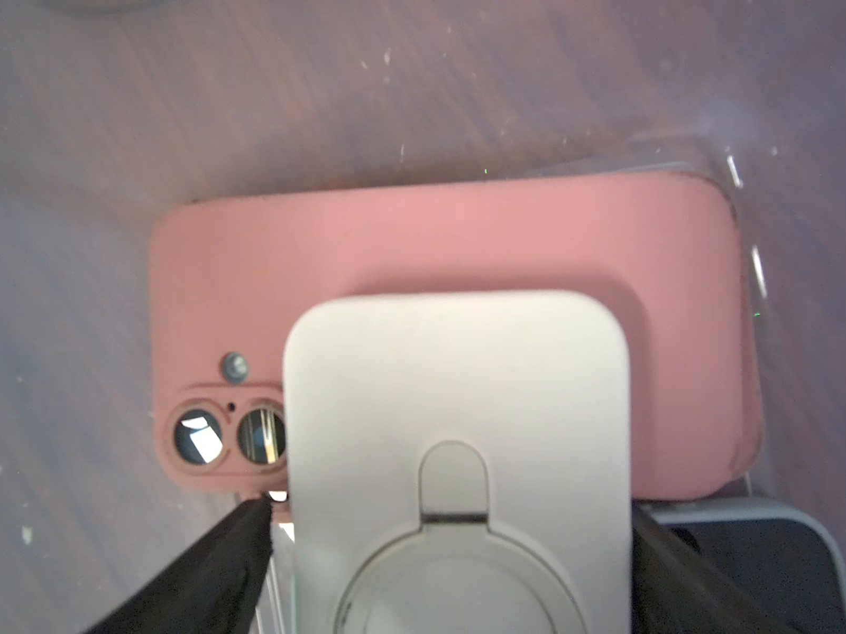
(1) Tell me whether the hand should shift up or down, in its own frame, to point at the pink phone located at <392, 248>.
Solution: up
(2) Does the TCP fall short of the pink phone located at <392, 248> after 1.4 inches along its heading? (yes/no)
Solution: no
